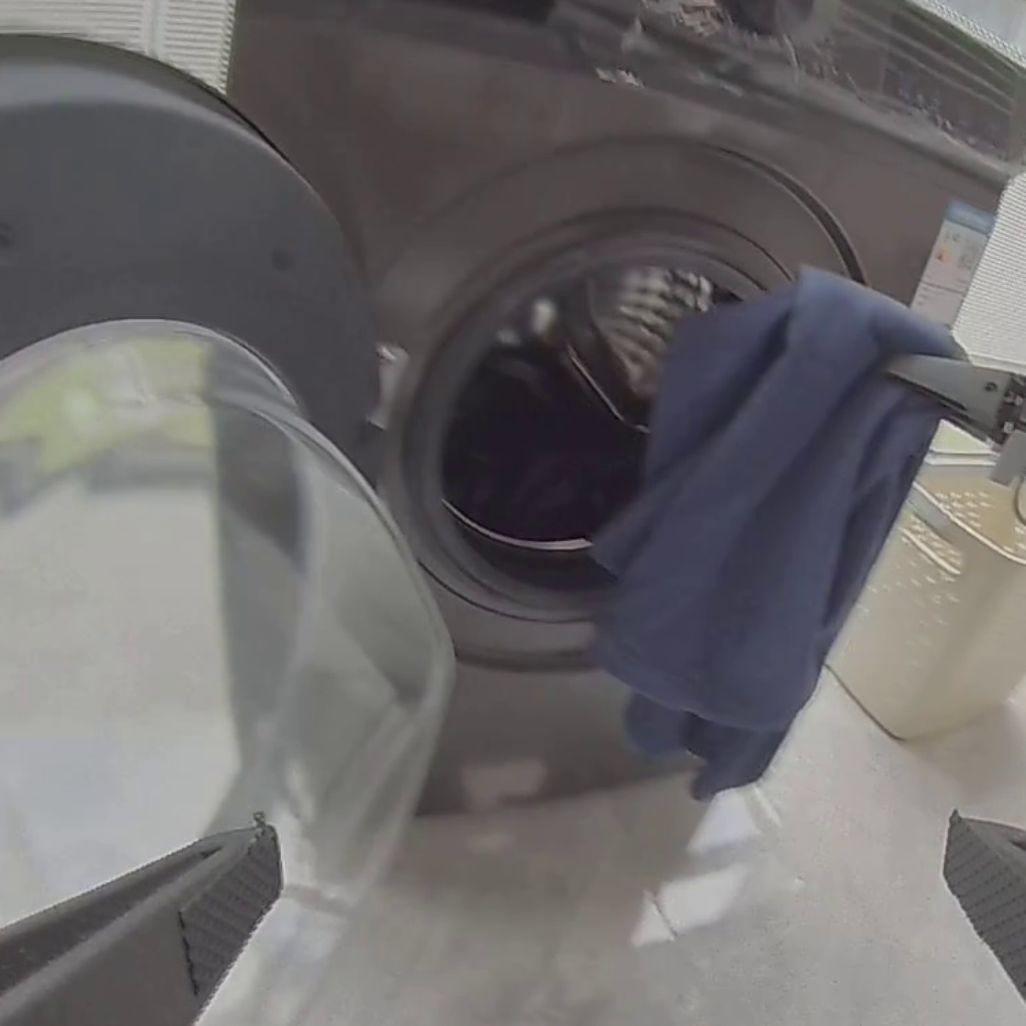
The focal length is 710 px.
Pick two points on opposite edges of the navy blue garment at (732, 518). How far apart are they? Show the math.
Physical size ≈ 15.1 cm
Endpoints: (643, 479), (864, 578)
Size in pixels = √((864 − 643)² + (578 − 479)²) = 242 px
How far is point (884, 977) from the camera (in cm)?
64.0
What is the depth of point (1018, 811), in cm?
88.7
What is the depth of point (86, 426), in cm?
18.9
